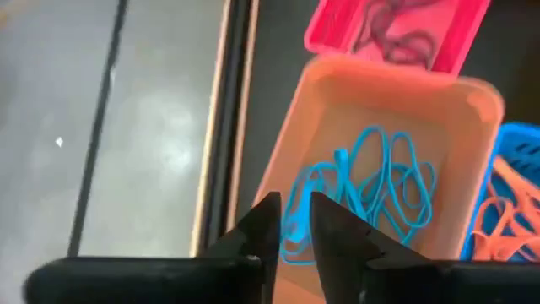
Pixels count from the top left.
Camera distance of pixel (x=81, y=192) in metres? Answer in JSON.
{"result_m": 1.41}
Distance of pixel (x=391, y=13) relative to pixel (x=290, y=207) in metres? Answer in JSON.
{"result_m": 0.21}
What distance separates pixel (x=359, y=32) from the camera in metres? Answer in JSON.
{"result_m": 0.27}
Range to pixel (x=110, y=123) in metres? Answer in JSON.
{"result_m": 1.45}
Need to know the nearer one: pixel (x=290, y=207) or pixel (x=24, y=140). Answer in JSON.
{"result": "pixel (x=290, y=207)"}
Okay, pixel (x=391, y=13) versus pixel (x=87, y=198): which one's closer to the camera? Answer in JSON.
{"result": "pixel (x=391, y=13)"}
